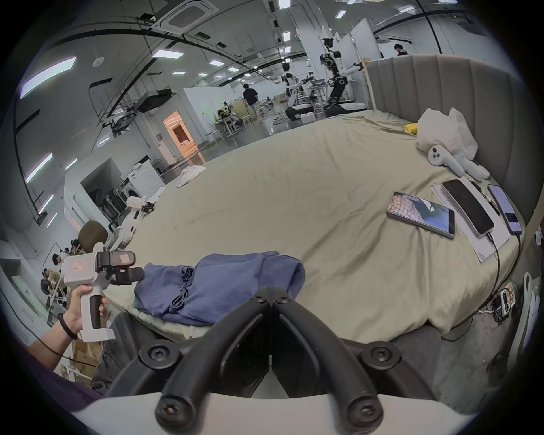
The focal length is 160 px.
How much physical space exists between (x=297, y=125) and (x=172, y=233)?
3.470 m

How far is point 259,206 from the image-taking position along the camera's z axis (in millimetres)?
436

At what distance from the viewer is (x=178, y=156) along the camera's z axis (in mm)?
6584

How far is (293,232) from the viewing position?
12.66 inches

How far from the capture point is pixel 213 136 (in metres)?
5.879

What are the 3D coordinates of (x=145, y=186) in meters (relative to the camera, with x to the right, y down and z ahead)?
(-2.198, -0.545, 2.202)

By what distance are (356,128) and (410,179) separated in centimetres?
46.3

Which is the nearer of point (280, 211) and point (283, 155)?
point (280, 211)

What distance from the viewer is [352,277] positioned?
21.3cm

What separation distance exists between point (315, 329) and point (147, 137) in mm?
8890

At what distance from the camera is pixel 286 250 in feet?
0.974

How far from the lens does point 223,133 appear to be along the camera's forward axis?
18.644 ft

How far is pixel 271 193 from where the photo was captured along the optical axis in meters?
0.461

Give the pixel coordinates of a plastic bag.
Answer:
(444, 132)

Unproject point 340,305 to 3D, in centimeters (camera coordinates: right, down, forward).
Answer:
(9.5, 12.2, 18.9)

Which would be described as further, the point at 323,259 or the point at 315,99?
the point at 315,99

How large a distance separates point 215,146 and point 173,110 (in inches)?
130.08

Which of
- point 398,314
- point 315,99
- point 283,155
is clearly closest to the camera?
point 398,314

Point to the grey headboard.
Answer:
(471,88)
